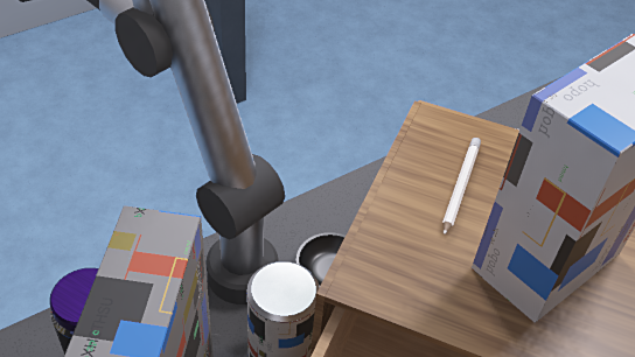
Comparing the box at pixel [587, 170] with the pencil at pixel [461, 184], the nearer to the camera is the box.
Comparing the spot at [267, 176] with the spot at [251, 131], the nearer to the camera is the spot at [267, 176].
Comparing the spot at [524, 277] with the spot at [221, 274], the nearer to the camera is the spot at [524, 277].
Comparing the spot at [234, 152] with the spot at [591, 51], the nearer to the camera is the spot at [234, 152].
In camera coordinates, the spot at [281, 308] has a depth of 66cm.
